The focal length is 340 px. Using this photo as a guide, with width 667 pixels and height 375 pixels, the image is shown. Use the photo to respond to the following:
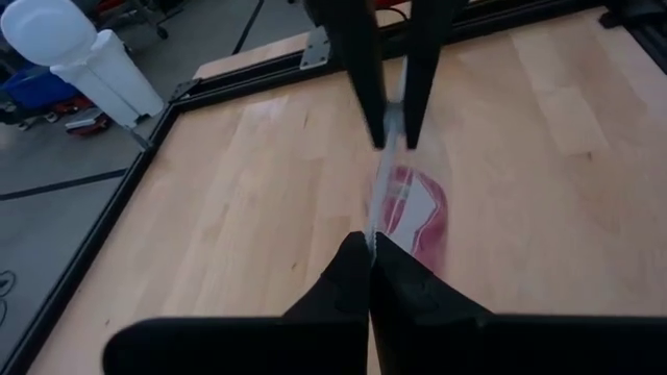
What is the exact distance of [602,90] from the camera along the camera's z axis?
0.364 metres

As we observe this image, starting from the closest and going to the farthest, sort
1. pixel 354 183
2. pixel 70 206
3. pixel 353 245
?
pixel 353 245 → pixel 354 183 → pixel 70 206

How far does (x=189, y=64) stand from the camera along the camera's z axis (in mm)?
2863

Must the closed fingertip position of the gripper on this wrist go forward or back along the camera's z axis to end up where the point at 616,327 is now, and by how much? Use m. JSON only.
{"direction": "back", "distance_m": 0.074}

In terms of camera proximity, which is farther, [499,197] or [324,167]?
[324,167]

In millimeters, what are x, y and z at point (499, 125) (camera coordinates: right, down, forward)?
(187, -74, 383)

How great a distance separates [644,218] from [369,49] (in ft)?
0.976

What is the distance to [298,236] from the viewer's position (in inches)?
15.06

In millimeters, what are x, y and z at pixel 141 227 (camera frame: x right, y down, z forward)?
(-286, 55, 493)

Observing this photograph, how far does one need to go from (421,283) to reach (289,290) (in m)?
0.294

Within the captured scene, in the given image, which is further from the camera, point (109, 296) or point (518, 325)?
point (109, 296)

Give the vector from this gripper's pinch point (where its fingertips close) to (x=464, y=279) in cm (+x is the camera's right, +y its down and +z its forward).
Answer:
(10.2, 5.9, 18.3)

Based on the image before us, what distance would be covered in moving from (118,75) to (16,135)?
1.877 m

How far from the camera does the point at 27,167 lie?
2717 mm

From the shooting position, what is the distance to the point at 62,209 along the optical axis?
7.019 ft

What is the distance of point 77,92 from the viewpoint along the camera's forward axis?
239.6 cm

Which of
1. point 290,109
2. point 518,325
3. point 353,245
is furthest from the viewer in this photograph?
point 290,109

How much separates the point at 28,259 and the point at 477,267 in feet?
8.287

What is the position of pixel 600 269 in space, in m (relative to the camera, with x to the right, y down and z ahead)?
(0.208, 0.062, 0.262)

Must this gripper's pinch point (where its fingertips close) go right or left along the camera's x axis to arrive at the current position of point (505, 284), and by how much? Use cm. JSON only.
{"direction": "right", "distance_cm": 13.1}

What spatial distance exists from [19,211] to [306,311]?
313.4 centimetres

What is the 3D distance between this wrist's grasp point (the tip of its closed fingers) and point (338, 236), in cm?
25.7

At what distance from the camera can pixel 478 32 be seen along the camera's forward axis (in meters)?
0.494

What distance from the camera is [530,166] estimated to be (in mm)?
338

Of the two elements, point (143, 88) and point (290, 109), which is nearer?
point (290, 109)

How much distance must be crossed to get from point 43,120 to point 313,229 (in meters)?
4.111

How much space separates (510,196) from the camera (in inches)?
12.84
